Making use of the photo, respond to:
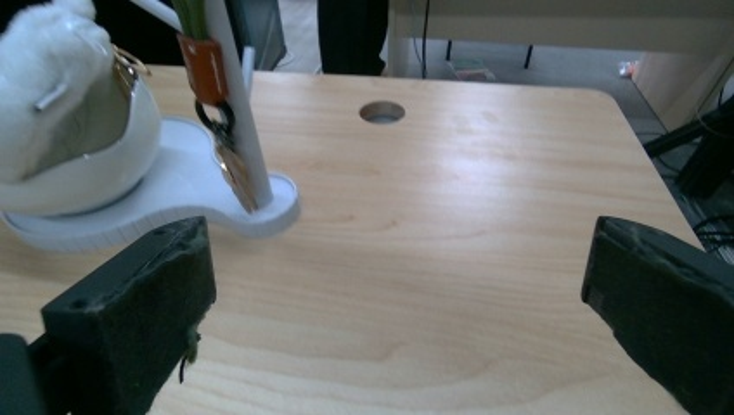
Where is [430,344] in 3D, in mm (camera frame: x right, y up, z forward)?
(37, -79, 215)

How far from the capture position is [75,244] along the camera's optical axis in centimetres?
27.1

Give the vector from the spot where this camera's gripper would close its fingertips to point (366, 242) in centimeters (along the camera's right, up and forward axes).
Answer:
(-0.9, -1.9, 16.0)

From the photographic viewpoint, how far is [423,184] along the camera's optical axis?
31.9cm

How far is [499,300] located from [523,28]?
140.8 cm

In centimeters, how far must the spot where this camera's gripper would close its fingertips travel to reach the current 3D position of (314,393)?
13.0

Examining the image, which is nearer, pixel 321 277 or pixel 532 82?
pixel 321 277

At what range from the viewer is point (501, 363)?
0.21 metres

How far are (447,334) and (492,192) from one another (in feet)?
0.45

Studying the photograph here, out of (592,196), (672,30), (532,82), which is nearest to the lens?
(592,196)

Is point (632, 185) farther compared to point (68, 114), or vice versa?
point (632, 185)

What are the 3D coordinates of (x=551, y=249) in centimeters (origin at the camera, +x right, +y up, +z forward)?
(13.0, -3.0, 26.4)

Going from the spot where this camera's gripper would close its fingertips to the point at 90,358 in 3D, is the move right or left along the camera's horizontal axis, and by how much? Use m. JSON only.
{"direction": "left", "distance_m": 0.049}

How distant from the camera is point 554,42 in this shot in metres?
1.37

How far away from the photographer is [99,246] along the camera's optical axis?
275 millimetres

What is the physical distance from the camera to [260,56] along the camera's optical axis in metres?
1.72

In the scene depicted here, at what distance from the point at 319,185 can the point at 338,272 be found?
9.4 cm

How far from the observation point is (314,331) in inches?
8.80

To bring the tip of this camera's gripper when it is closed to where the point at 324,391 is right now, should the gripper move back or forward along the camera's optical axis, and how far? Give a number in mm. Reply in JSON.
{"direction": "forward", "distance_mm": 86}

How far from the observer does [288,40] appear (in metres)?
2.33

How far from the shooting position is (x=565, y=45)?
1373mm

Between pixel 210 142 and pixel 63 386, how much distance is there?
0.33 m

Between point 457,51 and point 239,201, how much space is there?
2193mm

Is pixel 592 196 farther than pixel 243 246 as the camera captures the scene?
Yes

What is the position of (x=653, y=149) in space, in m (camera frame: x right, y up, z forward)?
(0.921, 0.185, 1.196)

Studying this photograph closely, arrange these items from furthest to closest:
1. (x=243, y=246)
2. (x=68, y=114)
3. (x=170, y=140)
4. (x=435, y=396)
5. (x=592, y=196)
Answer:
(x=170, y=140) > (x=592, y=196) > (x=243, y=246) > (x=68, y=114) > (x=435, y=396)
